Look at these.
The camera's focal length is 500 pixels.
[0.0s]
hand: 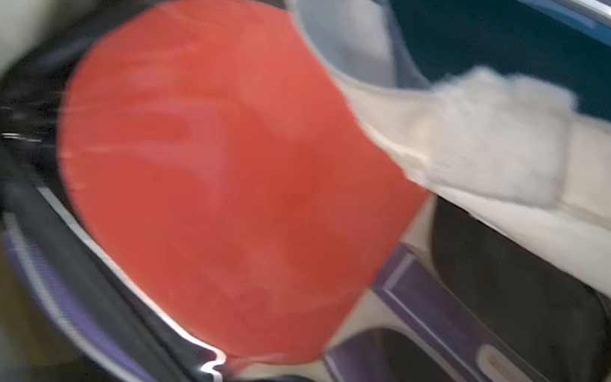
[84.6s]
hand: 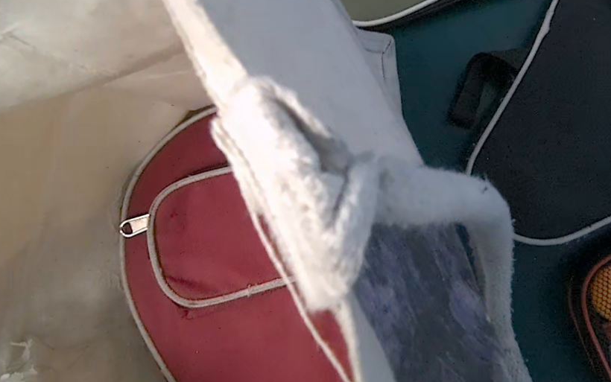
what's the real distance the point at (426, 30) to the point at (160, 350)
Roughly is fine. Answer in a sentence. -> Measured in 3D, the distance from the point at (426, 30) to the point at (160, 350) is 29 cm.
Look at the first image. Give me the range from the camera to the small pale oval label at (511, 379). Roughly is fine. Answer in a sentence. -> Measured from the camera, the small pale oval label at (511, 379) is 21 cm away.
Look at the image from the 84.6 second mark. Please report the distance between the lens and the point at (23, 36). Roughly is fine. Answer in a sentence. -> The distance between the lens and the point at (23, 36) is 17 cm.
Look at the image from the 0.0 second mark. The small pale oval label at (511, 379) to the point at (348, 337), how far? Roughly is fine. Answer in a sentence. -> The estimated distance from the point at (348, 337) to the small pale oval label at (511, 379) is 7 cm.
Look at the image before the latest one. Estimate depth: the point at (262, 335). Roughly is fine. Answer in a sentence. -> The distance between the lens and the point at (262, 335) is 20 cm.
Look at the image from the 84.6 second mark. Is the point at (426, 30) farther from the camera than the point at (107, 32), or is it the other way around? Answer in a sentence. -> Comparing the point at (107, 32) and the point at (426, 30), the more distant object is the point at (426, 30).
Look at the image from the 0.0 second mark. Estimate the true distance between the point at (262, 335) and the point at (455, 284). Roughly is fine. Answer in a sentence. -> The point at (262, 335) and the point at (455, 284) are 9 cm apart.
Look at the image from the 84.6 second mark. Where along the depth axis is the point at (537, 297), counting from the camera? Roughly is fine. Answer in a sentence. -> Relative to the camera, the point at (537, 297) sits at a depth of 35 cm.
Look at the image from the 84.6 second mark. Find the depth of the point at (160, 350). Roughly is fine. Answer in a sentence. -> The camera sees the point at (160, 350) at a depth of 33 cm.
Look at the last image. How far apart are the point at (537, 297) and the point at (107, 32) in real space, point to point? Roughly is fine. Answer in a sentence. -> The distance from the point at (537, 297) to the point at (107, 32) is 32 cm.
